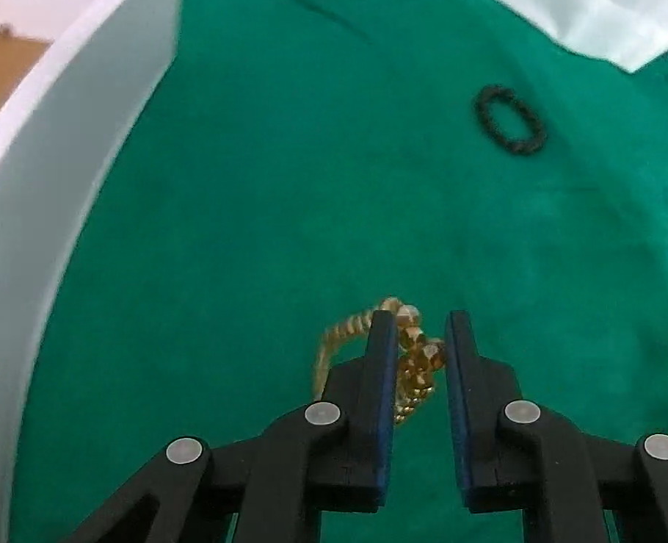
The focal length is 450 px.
Could you estimate how far the white box at pixel column 25, row 193 is from the camera?
1. 0.587 m 2. 0.298 m 3. 0.151 m

3.

Could you estimate how far point column 155, row 132 is from the camera?
1. 0.126 m 2. 0.265 m

2.

Could you estimate how far the green cloth at pixel column 289, row 193 is from the camera?
1. 1.038 m 2. 0.531 m 3. 0.272 m 4. 2.029 m

3.

Could you estimate how far point column 305, row 18 is from the camera?
1. 0.109 m 2. 0.357 m 3. 0.162 m 4. 0.241 m

2.

Could you estimate how far point column 106, row 533 is from the camera?
1. 0.015 m 2. 0.023 m 3. 0.034 m 4. 0.053 m

4.

Could you estimate how far point column 522, row 363 is from the camera?
1. 0.257 m 2. 0.379 m

1.

Tell me the distance from the viewpoint to point column 396, row 537.
1. 0.194 m 2. 0.385 m

1.

